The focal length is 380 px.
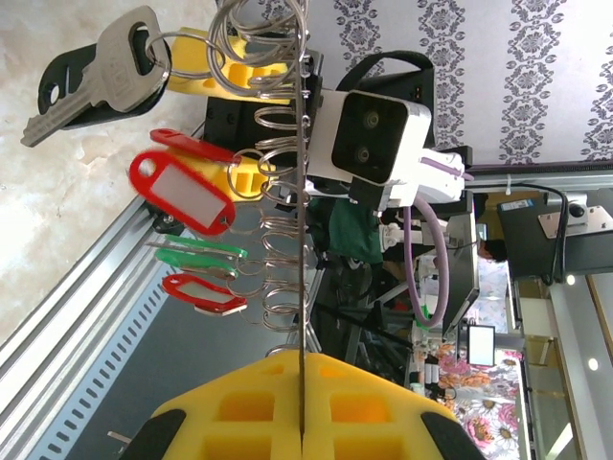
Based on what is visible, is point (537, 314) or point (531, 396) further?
point (537, 314)

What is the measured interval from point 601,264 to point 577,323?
487.2cm

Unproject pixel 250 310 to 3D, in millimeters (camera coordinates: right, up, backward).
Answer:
(-93, -145, -706)

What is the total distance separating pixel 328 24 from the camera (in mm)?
652

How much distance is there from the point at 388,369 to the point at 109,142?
135.90 inches

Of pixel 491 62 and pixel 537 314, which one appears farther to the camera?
pixel 537 314

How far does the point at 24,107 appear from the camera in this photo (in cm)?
33.6

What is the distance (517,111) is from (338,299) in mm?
2346

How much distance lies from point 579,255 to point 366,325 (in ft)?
7.988

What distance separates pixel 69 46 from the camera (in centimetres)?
37.6

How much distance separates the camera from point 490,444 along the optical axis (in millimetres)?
3551

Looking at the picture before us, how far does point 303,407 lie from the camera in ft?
0.213

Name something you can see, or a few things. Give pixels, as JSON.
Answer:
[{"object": "key", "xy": [106, 72]}]

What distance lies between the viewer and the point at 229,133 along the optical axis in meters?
0.230

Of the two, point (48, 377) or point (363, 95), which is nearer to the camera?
point (363, 95)

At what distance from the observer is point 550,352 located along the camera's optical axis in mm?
4435

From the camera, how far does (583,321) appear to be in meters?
4.371

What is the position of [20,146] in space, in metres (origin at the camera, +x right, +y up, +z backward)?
(-0.251, 0.078, -0.334)
